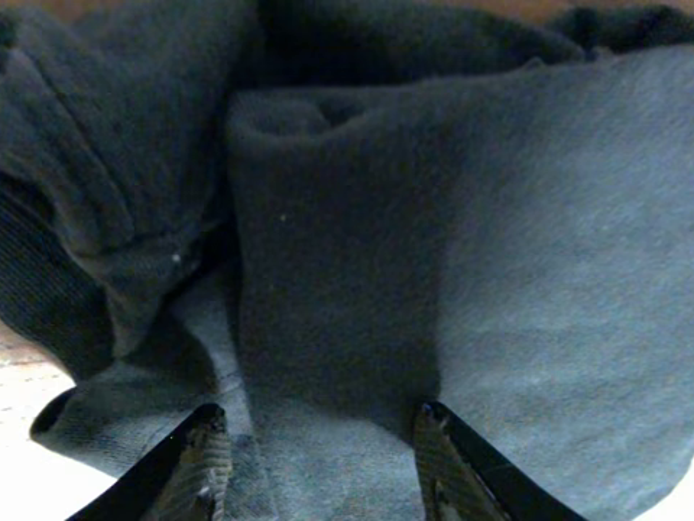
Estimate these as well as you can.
Input: I'm aiming for the dark garment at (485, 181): left or right from here?
Output: Right.
Input: What advance is still needed to bring the fingertips level with the dark garment? Give it in cm.
Output: 1.1 cm.
Input: For the dark garment, give the up-or-down offset from the gripper's boresight in the wrist image. Give it in cm.
Output: 4.8 cm up.
